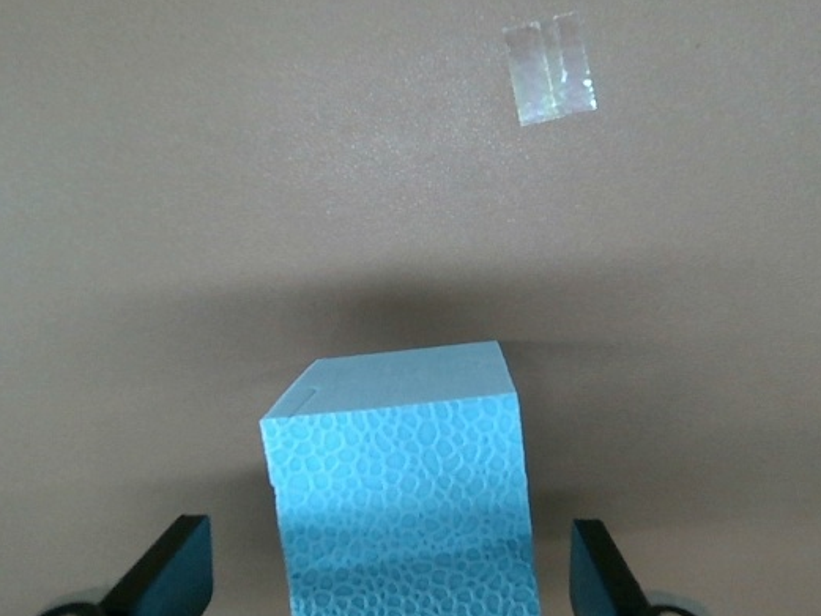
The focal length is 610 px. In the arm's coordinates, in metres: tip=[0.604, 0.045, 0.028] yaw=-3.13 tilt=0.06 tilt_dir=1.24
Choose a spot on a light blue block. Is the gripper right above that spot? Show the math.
Light blue block: at (397, 459)
Going straight down, the gripper lands at: (393, 530)
Error right in the image ≈ 0.003 m
Error up in the image ≈ 0.028 m
Image right, in the arm's axes = (cos(yaw), sin(yaw)) = (cos(-3.13), sin(-3.13)) = (-1.000, -0.012)
Image up, in the arm's axes = (-sin(yaw), cos(yaw)) = (0.012, -1.000)
Move = error right × image right + error up × image up = 0.003 × (-1.000, -0.012) + 0.028 × (0.012, -1.000) = (-0.003, -0.028) m
Goal = tip + move = (0.604, 0.045) + (-0.003, -0.028) = (0.601, 0.017) m
Length of the move = √((-0.003)² + (-0.028)²) = 0.028 m
Lined up (within 0.02 m)? 0.028 ≥ 0.02, so no
